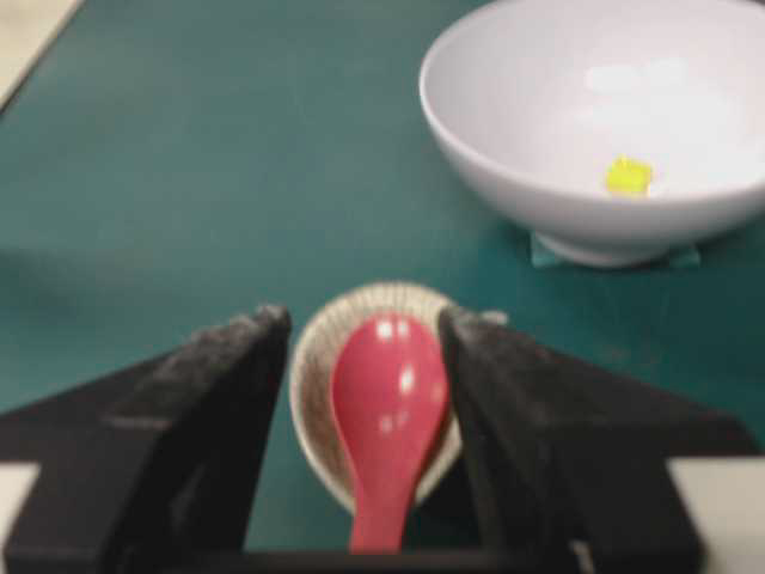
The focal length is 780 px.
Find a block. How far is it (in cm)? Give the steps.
Location: (629, 175)
Edge pixels: (606, 172), (651, 180)
Apparent size = √((651 - 606)² + (180 - 172)²) = 46 px
Physical size ≈ 1.8 cm
Depth = focal length × physical size / apparent size = 780 × 1.8 / 46 = 30.5 cm
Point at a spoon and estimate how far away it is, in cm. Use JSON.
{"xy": [387, 407], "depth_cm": 24.0}
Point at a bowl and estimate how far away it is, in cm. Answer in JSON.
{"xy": [478, 133], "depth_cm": 32.4}
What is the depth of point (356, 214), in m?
0.35
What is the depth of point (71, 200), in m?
0.38
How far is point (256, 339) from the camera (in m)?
0.13
